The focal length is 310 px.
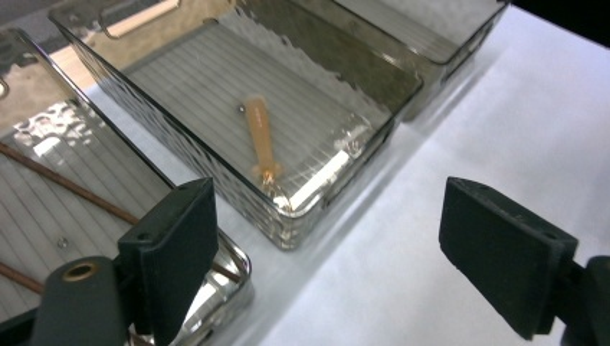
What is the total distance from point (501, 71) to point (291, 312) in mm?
349

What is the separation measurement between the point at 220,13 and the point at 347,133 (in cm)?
20.9

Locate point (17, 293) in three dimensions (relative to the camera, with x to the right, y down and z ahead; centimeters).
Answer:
(-19.3, 8.1, 20.9)

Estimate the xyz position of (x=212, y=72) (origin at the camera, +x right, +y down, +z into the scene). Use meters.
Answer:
(-0.096, -0.104, 0.322)

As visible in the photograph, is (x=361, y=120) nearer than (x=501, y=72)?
Yes

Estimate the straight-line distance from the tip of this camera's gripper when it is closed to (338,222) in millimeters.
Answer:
146

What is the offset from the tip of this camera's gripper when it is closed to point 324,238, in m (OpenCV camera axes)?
(0.006, 0.044, 0.133)

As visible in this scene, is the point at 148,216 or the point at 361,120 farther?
the point at 361,120

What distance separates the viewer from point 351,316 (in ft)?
0.724

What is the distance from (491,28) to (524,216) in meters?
0.318

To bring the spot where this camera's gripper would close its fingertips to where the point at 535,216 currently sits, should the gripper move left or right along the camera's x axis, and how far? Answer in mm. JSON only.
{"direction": "right", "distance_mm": 43}

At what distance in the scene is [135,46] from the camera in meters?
0.315

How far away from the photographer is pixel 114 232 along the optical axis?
23.3cm

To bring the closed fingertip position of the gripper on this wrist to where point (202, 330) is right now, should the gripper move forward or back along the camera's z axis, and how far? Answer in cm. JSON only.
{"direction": "forward", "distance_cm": 4.0}

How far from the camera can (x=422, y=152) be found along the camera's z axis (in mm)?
295

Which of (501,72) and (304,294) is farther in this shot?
(501,72)

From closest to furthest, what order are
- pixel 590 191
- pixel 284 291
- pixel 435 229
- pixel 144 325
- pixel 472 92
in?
pixel 144 325 → pixel 284 291 → pixel 435 229 → pixel 590 191 → pixel 472 92

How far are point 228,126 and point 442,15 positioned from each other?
281 millimetres

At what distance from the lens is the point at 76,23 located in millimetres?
260

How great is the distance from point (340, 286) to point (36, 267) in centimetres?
21.5

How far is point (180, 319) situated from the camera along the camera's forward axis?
74mm

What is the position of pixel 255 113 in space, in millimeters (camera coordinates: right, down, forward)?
(-44, -54, 281)

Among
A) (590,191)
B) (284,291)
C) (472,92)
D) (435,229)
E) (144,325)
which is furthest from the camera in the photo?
(472,92)

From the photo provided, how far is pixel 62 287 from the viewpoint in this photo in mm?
57

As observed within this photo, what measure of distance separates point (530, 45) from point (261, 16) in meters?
0.331

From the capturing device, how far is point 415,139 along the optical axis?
0.991 ft

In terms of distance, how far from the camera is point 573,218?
0.891 feet
